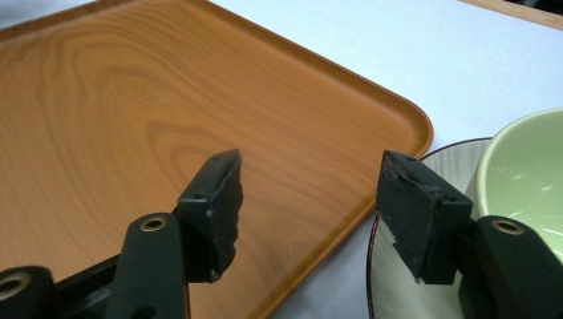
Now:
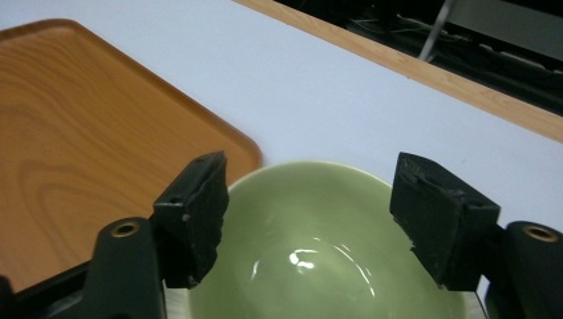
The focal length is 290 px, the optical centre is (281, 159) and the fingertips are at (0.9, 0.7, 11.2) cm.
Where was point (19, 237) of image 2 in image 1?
[160, 202]
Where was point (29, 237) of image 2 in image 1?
[171, 203]
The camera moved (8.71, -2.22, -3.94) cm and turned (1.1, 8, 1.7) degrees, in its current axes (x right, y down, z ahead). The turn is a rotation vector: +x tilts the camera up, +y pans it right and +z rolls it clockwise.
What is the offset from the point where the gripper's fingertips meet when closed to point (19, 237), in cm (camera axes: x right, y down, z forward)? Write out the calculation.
Match in image 1: (160, 202)
Lens distortion: small
Corrected for the turn = (160, 202) rotated by (-1.1, -8, -1.7) degrees = (110, 216)
Disparity in x = 110 - 19 = 91 px
Pixels from centre = 110 - 281 = -171 px
Depth = (focal length × move right - pixels from centre × move ahead) / disparity = (290 × 8.71 - (-171) × (-3.94)) / 91 = (2525.9 - 673.74) / 91 = 1852.16 / 91 = 20.4 cm
Right of the camera ≈ -18.6 cm
Down from the camera ≈ 5.6 cm
Offset = (right, down, depth) - fingertips = (-18.6, 5.6, 20.4) - (0.9, 0.7, 11.2) = (-19.5, 4.9, 9.2) cm
Between the fingers? no
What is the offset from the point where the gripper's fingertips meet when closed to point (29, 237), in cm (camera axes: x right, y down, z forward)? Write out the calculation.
Match in image 1: (171, 203)
Lens distortion: small
Corrected for the turn = (171, 203) rotated by (-1.1, -8, -1.7) degrees = (123, 216)
Disparity in x = 123 - 29 = 94 px
Pixels from centre = 123 - 281 = -158 px
Depth = (focal length × move right - pixels from centre × move ahead) / disparity = (290 × 8.71 - (-158) × (-3.94)) / 94 = (2525.9 - 622.52) / 94 = 1903.38 / 94 = 20.2 cm
Right of the camera ≈ -17.7 cm
Down from the camera ≈ 5.5 cm
Offset = (right, down, depth) - fingertips = (-17.7, 5.5, 20.2) - (0.9, 0.7, 11.2) = (-18.6, 4.8, 9.0) cm
Between the fingers? no
